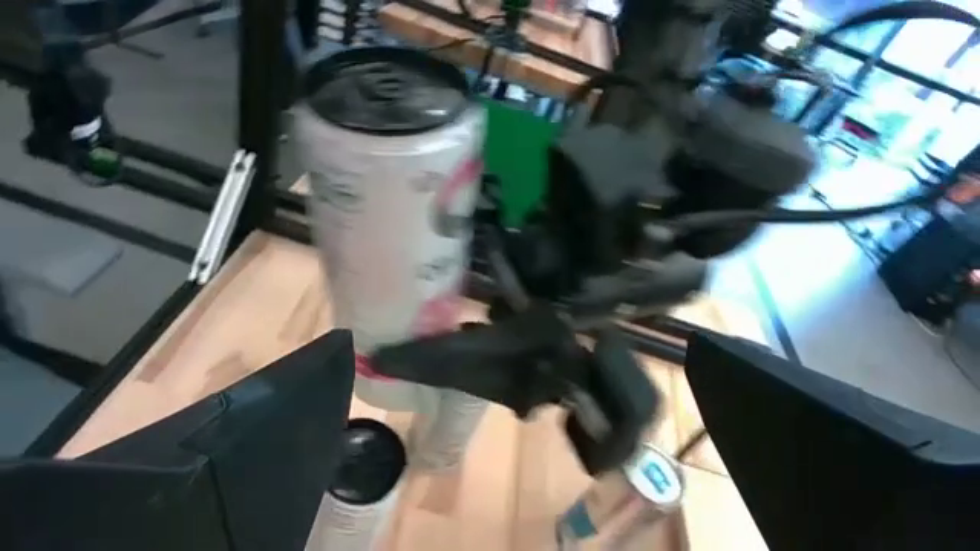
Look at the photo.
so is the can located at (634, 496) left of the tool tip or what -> no
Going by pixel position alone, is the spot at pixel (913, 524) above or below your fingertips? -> The spot at pixel (913, 524) appears below the fingertips in the photo.
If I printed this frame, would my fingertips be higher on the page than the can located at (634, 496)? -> Yes.
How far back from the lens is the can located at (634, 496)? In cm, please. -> Roughly 36.7 cm.
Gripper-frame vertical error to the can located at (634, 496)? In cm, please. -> Move 23.1 cm down.
